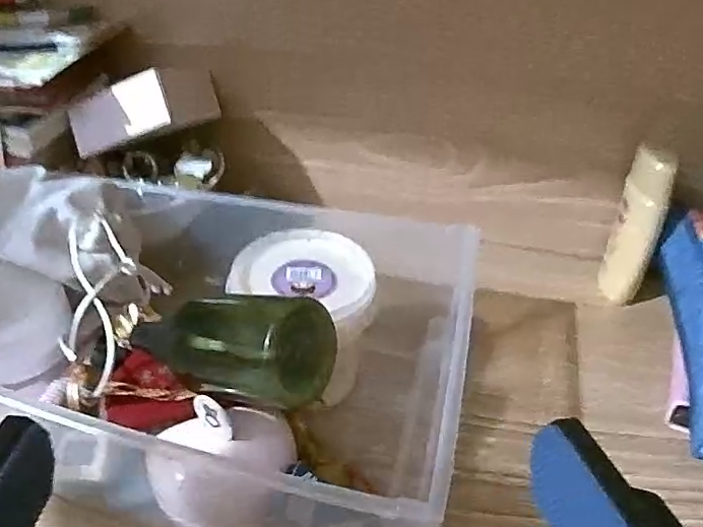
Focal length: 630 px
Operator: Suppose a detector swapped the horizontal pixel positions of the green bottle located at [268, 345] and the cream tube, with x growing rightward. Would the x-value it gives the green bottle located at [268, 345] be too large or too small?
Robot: Too large
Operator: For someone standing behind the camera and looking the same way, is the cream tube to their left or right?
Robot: Right
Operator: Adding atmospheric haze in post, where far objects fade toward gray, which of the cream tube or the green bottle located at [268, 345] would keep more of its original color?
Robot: The green bottle
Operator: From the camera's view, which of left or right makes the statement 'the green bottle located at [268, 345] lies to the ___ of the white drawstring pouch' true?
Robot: Right
